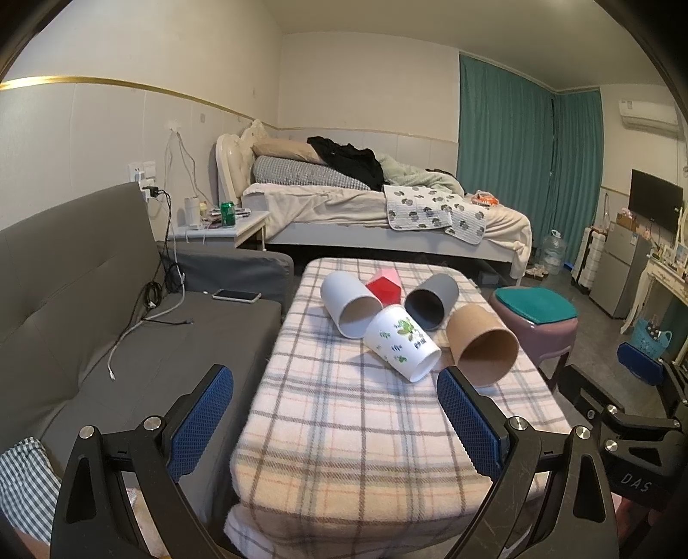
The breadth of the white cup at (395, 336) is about 57 mm.
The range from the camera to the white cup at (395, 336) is 304 mm.
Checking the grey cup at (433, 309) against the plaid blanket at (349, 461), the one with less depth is the plaid blanket.
